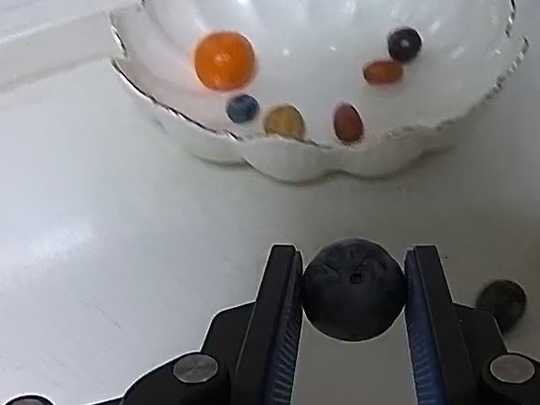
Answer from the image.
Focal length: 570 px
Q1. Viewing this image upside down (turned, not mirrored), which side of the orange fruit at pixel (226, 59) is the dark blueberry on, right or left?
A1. left

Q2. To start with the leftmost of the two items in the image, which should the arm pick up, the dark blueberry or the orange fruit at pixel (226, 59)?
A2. the orange fruit

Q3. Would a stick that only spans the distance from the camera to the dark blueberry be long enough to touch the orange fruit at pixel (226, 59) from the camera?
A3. no

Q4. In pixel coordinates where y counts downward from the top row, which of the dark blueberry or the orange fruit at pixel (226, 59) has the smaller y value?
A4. the orange fruit

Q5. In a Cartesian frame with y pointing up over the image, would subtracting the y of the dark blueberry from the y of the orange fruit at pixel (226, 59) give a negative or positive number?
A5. positive

